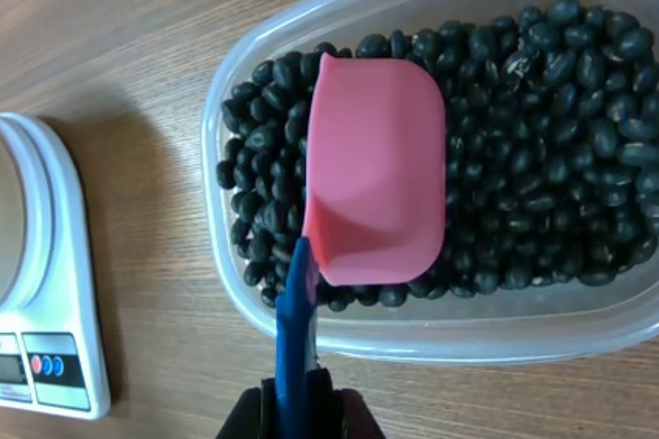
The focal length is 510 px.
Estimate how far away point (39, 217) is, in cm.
31.9
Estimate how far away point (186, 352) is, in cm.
30.7
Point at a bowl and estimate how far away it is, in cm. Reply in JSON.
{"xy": [562, 322], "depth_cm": 13.7}
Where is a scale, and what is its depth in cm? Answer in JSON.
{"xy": [35, 336], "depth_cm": 35.6}
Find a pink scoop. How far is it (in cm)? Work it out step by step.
Pixel: (375, 216)
Edge pixels: (371, 283), (381, 60)
Size in pixels = sqrt((381 - 371)**2 + (283 - 60)**2) = 223 px
Real size ~ 6.4 cm
Distance = focal length * real size / size in pixels = 510 * 6.4 / 223 = 14.6 cm
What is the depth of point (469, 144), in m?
0.177
